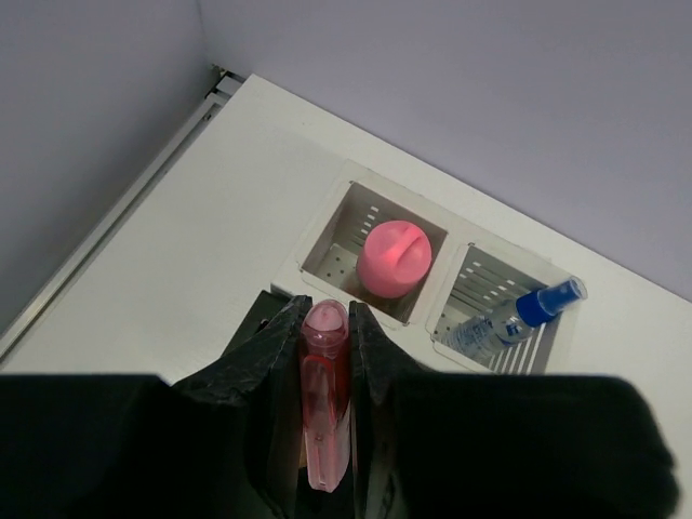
Input: Camera distance of the spot at (551, 298)?
Output: It's about 27.6 cm away.
Input: please estimate depth for the spot at (467, 320)
Output: I'd estimate 35.6 cm.
Input: Length of the straight line joining the spot at (329, 107) and the spot at (87, 160)?
Output: The distance is about 24.4 cm.
